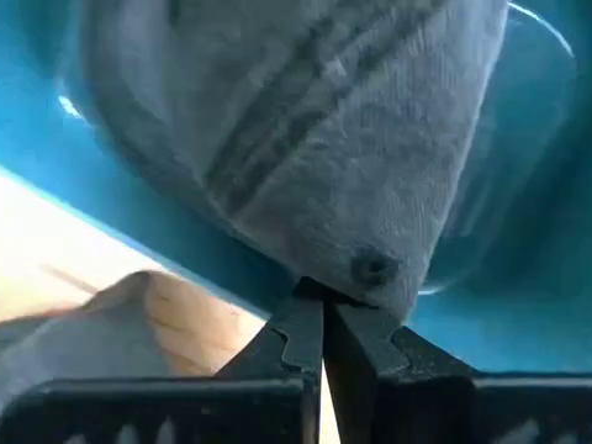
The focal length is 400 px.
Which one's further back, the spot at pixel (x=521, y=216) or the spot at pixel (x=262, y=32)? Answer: The spot at pixel (x=521, y=216).
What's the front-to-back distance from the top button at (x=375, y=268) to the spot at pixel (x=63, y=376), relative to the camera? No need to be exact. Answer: 5 centimetres.
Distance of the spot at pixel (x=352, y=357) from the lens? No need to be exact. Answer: 7 centimetres.
